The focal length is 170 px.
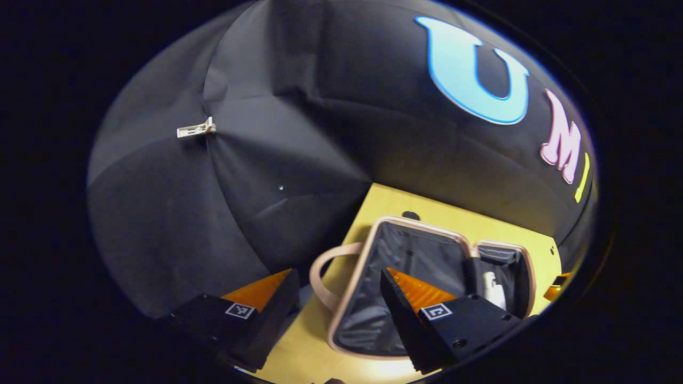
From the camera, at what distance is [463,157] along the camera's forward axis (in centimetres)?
34.9

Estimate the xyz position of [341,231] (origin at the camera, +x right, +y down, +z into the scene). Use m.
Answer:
(0.001, 0.174, 0.699)

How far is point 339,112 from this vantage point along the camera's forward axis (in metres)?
0.374

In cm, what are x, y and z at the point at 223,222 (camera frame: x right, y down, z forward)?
(-30.0, 7.8, 35.4)

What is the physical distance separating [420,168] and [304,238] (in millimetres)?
484

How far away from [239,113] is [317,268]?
40.1 centimetres

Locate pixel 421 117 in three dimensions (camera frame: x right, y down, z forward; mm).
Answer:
(179, -198, 317)

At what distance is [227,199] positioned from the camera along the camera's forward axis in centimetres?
36.5

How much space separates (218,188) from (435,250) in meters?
0.513

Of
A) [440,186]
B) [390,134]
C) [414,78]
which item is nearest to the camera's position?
[414,78]

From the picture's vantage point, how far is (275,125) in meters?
0.362

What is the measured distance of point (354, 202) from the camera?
61.9cm

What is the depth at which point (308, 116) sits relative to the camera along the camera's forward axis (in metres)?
0.387

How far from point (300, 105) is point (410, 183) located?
1.352 ft

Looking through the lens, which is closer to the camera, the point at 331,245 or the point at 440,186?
the point at 440,186

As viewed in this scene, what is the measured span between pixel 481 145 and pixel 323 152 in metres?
0.426

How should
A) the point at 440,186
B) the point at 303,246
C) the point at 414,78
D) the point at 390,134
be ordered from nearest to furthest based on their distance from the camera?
the point at 414,78 < the point at 390,134 < the point at 440,186 < the point at 303,246

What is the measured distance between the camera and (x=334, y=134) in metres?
0.428

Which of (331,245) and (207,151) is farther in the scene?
(331,245)

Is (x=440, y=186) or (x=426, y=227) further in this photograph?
(x=440, y=186)

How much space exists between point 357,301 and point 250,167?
1.304 ft

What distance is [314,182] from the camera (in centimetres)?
51.4

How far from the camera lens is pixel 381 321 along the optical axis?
0.173 metres
